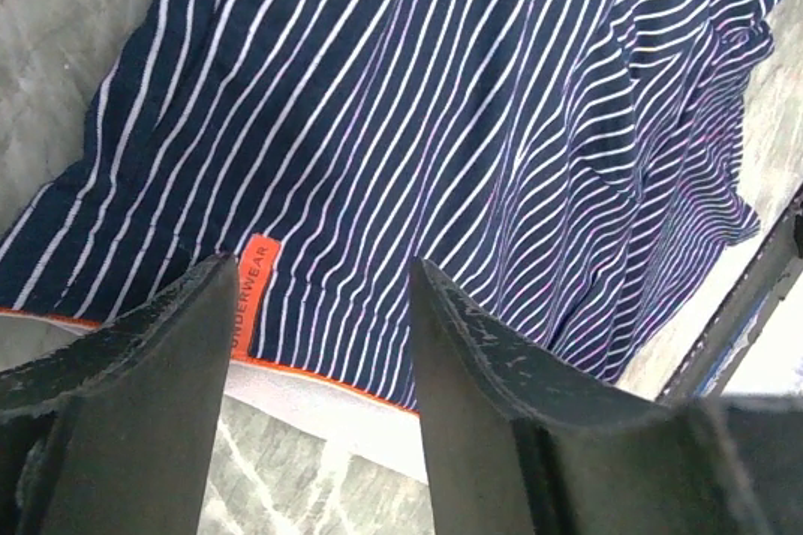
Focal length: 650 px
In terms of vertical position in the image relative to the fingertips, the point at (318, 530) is further down.
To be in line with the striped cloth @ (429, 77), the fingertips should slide 2.8 cm to the right.
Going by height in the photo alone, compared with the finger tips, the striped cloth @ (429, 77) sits higher.
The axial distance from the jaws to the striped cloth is 5.3 cm.
